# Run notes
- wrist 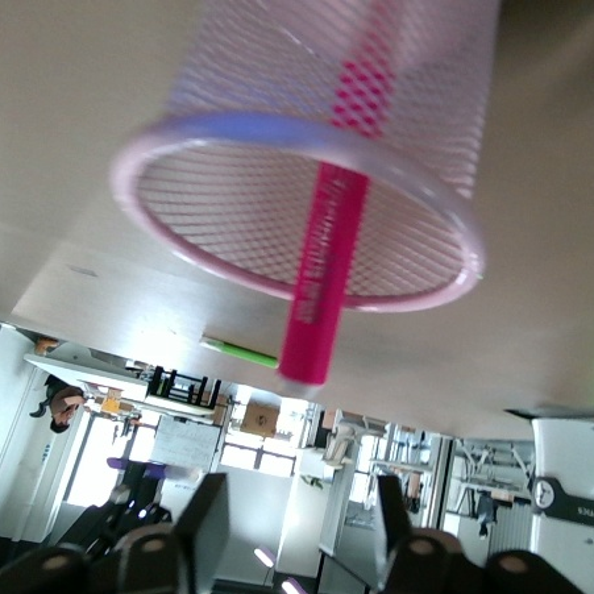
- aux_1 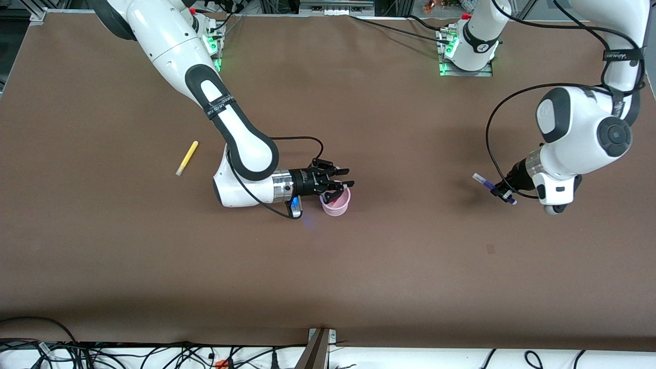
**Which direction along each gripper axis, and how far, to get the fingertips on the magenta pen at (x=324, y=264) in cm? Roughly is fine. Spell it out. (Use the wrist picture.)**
Right: one centimetre; up: eight centimetres; back: two centimetres.

